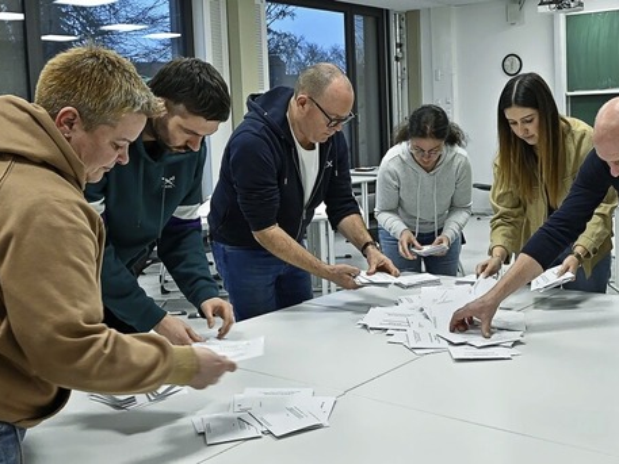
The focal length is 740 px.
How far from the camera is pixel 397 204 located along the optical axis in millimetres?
3251

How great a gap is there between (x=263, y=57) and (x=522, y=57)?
133 inches

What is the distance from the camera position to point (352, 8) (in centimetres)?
817

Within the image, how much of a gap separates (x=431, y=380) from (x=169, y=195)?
2.89 feet

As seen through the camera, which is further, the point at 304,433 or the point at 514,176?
the point at 514,176

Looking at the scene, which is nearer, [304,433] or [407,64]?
[304,433]

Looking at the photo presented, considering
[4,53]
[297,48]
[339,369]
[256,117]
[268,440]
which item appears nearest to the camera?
[268,440]

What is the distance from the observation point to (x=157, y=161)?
6.41 ft

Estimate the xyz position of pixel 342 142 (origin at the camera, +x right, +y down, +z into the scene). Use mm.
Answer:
(117, -321, 2647)

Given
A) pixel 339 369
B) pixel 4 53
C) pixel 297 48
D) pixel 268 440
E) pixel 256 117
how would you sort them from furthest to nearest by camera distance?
pixel 297 48, pixel 4 53, pixel 256 117, pixel 339 369, pixel 268 440

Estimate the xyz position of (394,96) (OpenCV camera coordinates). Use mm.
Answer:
(1024, -1625, 8811)

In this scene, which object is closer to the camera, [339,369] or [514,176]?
[339,369]

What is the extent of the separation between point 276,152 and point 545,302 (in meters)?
0.98

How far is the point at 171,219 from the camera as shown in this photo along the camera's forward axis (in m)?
2.17

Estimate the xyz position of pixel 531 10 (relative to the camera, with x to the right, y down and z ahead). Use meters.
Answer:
(2.52, -2.53, 8.25)

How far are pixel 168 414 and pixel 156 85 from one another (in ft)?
2.76

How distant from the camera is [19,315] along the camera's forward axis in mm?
1012

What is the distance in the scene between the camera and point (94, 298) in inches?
42.1

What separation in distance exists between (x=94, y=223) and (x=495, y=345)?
1.10 m

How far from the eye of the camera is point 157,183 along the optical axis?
198cm

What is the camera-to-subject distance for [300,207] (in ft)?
8.26

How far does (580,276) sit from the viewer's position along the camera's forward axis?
2.55 meters

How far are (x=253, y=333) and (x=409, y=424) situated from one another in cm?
78
